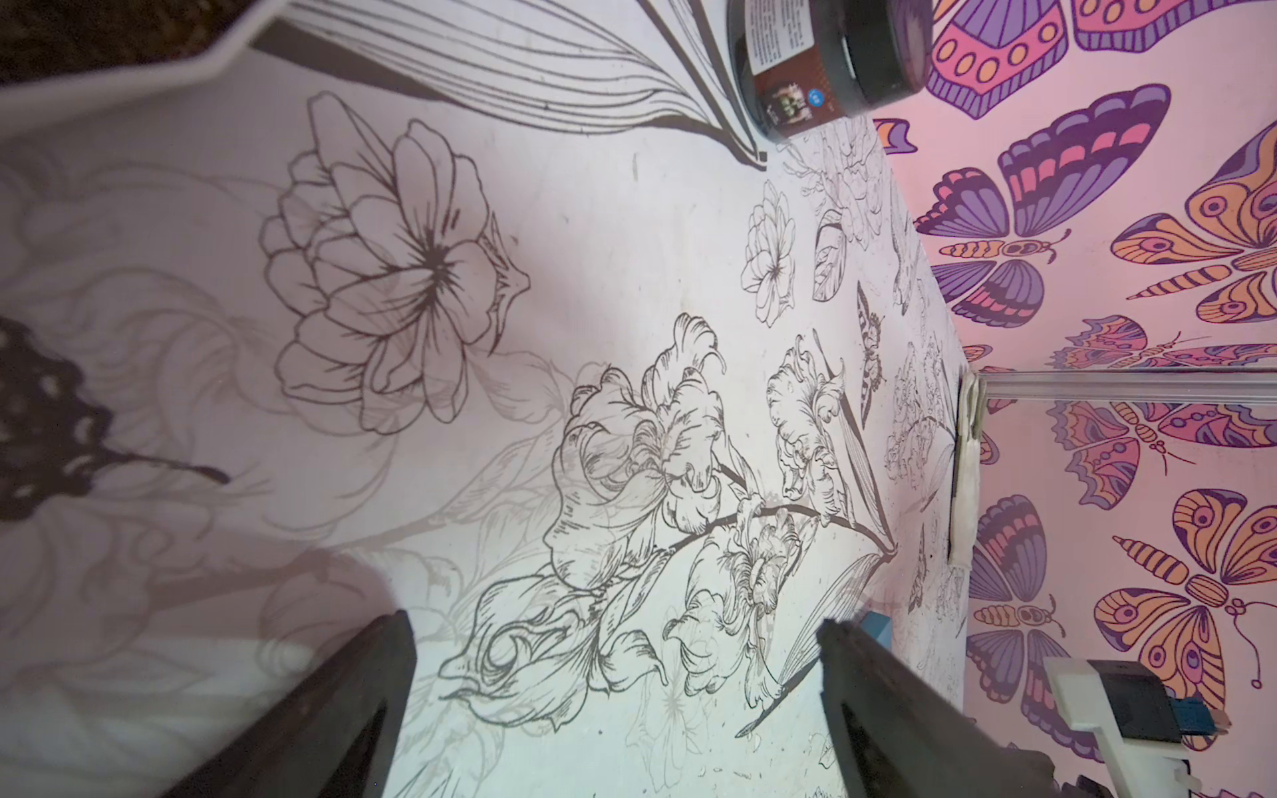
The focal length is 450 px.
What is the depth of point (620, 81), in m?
0.140
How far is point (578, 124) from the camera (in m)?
0.128
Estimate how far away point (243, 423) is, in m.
0.077
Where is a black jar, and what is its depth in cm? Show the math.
Position in the image: (827, 59)
Edge pixels: (733, 70), (928, 70)
Size in the image = 928 - 733 = 195 px
Physical size ≈ 7.5 cm
Depth = focal length × physical size / size in the image = 450 × 7.5 / 195 = 17.3 cm
